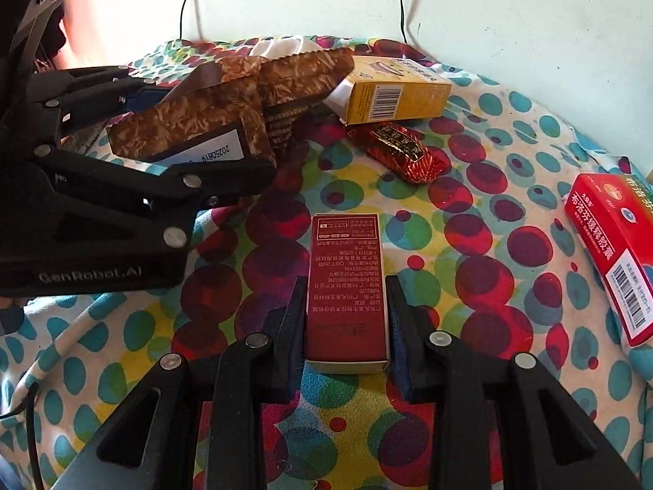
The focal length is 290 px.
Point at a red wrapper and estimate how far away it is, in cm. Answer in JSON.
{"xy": [389, 142], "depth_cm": 16.8}
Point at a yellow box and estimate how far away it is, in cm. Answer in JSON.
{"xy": [384, 88], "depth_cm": 15.7}
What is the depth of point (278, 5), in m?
0.293
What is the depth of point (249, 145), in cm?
11.7
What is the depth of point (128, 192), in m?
0.074
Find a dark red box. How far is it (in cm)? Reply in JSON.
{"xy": [348, 316], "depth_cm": 9.5}
